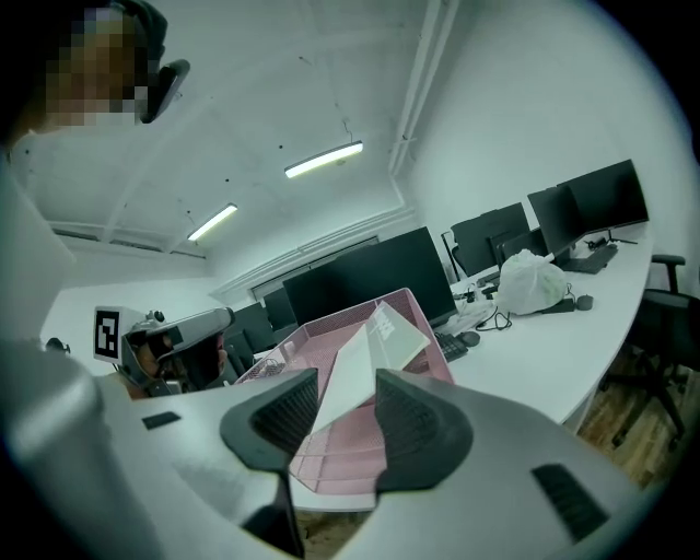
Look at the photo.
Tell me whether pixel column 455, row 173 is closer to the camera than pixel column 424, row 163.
Yes

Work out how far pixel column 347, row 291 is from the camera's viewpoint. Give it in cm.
Depth: 54 cm.

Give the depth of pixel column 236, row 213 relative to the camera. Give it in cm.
299 cm or so.

